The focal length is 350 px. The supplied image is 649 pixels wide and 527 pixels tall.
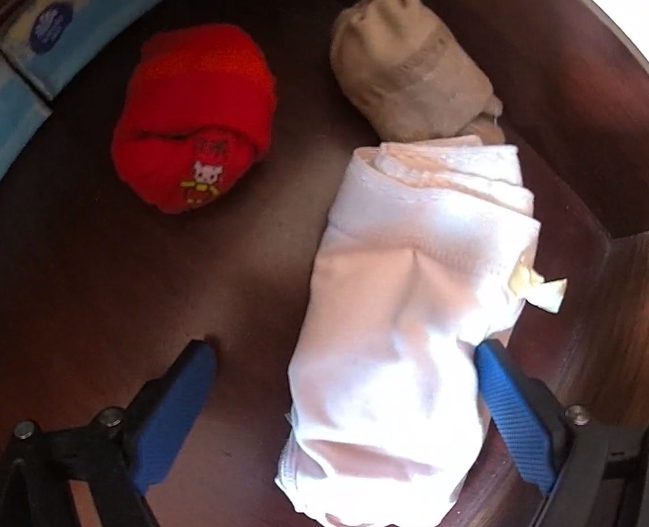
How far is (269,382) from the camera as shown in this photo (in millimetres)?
125

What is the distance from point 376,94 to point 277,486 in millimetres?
159

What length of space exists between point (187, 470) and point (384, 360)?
0.10 meters

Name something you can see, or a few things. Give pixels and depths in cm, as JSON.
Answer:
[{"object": "red rolled garment", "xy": [195, 134], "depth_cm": 9.7}]

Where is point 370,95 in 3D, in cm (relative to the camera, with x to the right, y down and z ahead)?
(1.7, -6.2, 11.7)

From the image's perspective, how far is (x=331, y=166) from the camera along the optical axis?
0.14 meters

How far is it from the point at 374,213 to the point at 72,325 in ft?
0.43

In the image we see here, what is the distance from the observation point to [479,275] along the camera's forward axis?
100mm

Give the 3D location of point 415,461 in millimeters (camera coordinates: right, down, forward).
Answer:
(30, 68, 102)

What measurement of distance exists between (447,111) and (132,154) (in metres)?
0.11

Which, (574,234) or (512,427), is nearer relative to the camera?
(512,427)

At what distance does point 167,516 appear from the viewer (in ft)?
0.37

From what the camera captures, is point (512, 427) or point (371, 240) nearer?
point (512, 427)

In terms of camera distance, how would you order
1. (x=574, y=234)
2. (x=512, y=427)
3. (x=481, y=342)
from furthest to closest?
(x=574, y=234)
(x=481, y=342)
(x=512, y=427)

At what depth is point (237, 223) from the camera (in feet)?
0.42

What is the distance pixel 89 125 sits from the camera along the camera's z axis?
126 mm

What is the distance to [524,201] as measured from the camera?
10.6cm

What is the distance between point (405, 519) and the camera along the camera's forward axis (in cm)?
10.7
